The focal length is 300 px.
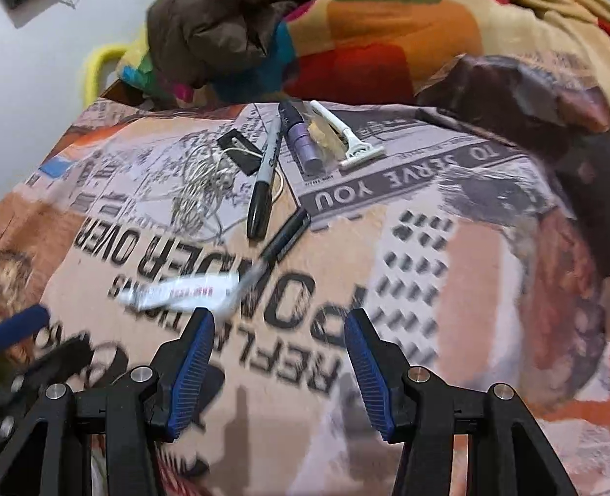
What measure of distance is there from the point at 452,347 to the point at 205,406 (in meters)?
0.154

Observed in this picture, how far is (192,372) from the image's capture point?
85mm

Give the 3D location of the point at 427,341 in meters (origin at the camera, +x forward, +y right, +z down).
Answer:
(0.158, 0.071, 0.054)

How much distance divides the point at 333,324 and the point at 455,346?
0.248ft

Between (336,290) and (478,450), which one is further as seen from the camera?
(336,290)

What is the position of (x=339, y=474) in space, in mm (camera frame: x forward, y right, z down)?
(130, 22, 123)

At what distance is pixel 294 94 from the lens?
0.368 meters

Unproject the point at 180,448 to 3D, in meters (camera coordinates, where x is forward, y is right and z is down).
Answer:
(0.152, -0.077, 0.132)

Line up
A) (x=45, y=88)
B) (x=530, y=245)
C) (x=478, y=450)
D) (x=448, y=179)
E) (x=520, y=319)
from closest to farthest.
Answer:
1. (x=478, y=450)
2. (x=520, y=319)
3. (x=530, y=245)
4. (x=448, y=179)
5. (x=45, y=88)

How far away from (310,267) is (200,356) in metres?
0.114

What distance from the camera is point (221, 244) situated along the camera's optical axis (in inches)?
8.84

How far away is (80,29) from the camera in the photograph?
0.728m

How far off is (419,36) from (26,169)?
1.319 meters

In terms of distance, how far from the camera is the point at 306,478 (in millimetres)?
132

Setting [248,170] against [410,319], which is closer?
[410,319]

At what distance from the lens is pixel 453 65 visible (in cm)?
25.1

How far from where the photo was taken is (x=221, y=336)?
0.187 metres

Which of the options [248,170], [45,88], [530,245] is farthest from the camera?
[45,88]

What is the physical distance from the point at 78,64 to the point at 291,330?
1.368 m

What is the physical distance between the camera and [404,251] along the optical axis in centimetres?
19.0

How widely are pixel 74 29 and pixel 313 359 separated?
1.442 metres

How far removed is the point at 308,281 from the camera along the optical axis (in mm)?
194

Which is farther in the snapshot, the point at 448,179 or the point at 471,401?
the point at 448,179
